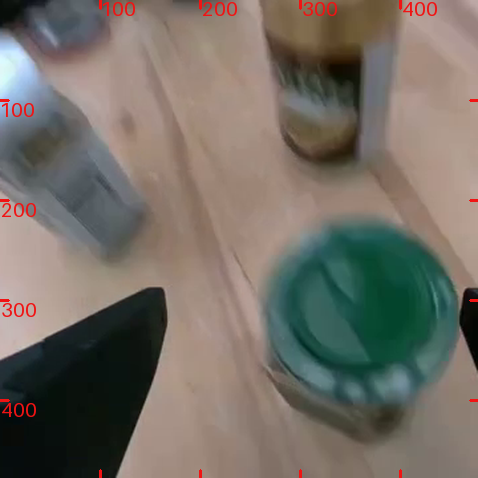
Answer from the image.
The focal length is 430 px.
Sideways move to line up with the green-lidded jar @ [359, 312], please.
Right by 0.8cm.
